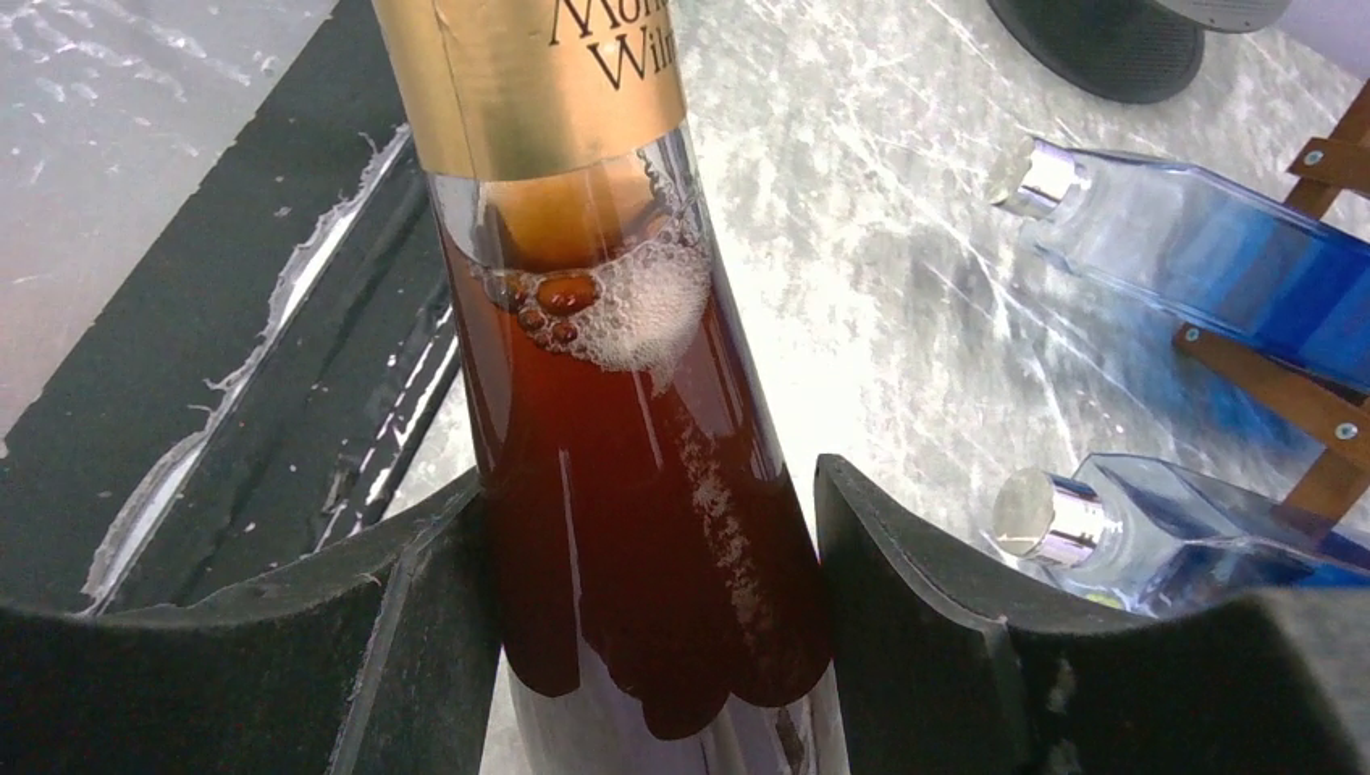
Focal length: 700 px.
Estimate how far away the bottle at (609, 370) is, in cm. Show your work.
Real size: about 4.2 cm
Opposite edges: (470, 399), (745, 343)
Size in pixels = sqrt((745 - 470)^2 + (399 - 343)^2) = 281 px
Depth = focal length * real size / size in pixels = 700 * 4.2 / 281 = 10.5 cm
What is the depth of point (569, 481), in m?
0.10
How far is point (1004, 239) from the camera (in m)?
0.40
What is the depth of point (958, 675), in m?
0.06
